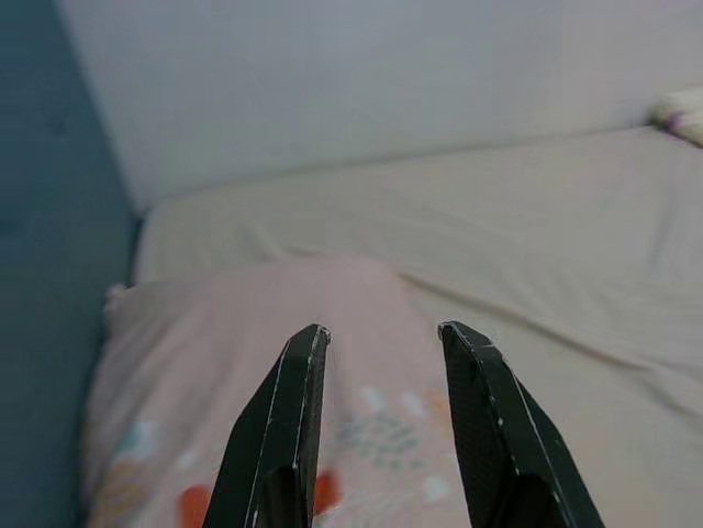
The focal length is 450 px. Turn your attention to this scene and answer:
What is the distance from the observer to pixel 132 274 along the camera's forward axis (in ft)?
2.29

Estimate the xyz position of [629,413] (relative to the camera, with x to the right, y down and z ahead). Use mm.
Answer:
(314, 173, 506)

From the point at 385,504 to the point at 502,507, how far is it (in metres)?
0.27

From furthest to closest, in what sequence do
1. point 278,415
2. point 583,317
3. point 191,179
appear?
point 191,179, point 583,317, point 278,415

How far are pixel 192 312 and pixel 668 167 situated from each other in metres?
1.00

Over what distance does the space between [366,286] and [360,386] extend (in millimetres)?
156

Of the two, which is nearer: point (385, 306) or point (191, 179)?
point (385, 306)

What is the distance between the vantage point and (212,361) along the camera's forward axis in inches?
15.72

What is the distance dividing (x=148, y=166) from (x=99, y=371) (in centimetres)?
47.5

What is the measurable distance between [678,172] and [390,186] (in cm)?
61.7

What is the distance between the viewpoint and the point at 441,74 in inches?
34.16

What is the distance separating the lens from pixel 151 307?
0.48 meters

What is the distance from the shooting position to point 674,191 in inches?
34.45

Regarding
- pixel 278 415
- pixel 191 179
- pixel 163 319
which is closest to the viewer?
pixel 278 415

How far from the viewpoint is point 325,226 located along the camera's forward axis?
778 millimetres

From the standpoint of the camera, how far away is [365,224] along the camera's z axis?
2.552ft

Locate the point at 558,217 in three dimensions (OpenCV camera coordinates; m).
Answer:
(0.368, -0.081, 0.805)

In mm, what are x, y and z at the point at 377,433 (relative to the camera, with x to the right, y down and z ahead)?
(17, 135, 349)

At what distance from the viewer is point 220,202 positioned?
0.83 metres

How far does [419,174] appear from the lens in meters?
0.89

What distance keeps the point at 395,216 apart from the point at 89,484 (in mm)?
589

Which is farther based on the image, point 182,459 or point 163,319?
point 163,319

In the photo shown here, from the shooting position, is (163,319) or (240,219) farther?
(240,219)
